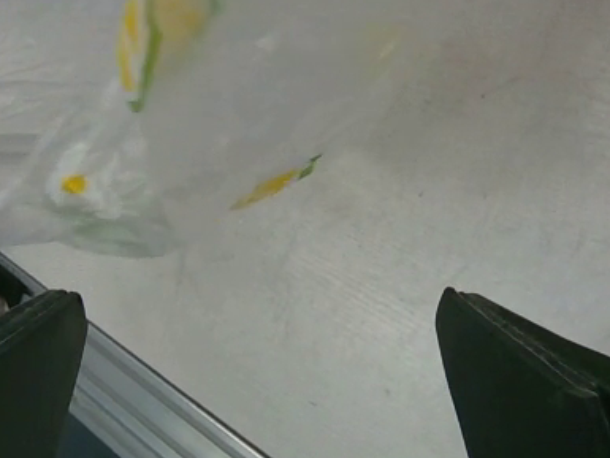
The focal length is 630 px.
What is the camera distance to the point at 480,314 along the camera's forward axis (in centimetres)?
12.5

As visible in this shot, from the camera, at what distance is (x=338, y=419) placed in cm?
43.3

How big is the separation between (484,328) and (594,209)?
0.858ft

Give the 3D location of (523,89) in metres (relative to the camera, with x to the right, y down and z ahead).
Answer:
(0.126, -0.080, 0.366)

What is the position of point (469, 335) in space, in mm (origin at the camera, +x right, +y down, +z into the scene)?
(34, 22, 131)

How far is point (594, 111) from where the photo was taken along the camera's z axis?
1.145 feet

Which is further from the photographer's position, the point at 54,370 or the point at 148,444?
the point at 148,444

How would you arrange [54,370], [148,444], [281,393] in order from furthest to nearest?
[148,444] → [281,393] → [54,370]

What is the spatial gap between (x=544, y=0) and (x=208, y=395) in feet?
1.178

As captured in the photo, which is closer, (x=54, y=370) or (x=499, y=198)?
(x=54, y=370)

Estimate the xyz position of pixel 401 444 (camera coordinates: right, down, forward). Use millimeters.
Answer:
(62, 139, 410)

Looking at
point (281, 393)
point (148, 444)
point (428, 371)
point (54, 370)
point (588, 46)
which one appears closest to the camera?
point (54, 370)

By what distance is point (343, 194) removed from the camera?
0.425 metres

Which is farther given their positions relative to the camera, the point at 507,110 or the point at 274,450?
the point at 274,450

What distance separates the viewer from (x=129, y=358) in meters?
0.528

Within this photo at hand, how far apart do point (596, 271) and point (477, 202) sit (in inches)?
2.95

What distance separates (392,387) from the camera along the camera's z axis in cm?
41.2

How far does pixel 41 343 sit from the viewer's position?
0.120 m

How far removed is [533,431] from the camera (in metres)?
0.101

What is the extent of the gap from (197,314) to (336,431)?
14.1 cm

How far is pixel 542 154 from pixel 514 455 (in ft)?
0.933

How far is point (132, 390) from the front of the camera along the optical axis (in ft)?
1.734

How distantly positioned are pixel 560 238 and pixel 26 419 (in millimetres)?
315
